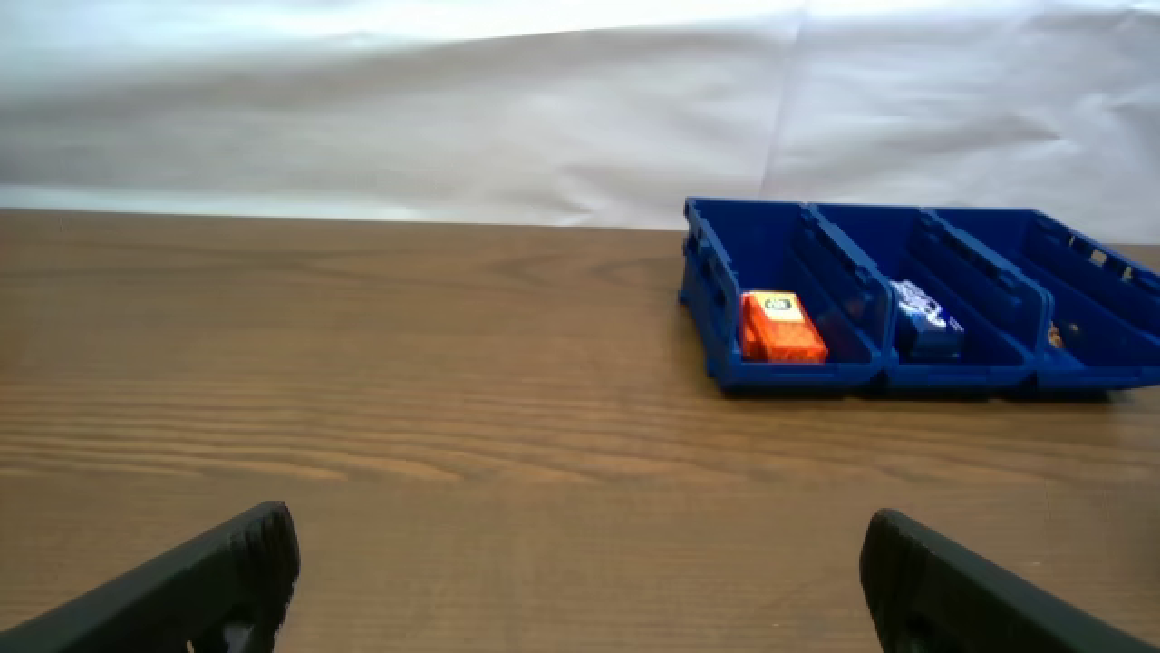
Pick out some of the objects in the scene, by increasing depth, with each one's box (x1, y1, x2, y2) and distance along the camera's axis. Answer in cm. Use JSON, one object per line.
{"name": "dark blue box", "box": [680, 198, 1160, 390], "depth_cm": 35.7}
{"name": "small orange object", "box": [741, 290, 828, 363], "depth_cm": 38.0}
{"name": "blue plastic bin", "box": [812, 205, 1049, 390], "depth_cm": 38.6}
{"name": "blue plastic bin", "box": [935, 209, 1160, 390], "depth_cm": 40.5}
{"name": "blue plastic bin", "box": [680, 198, 894, 390], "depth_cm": 48.6}

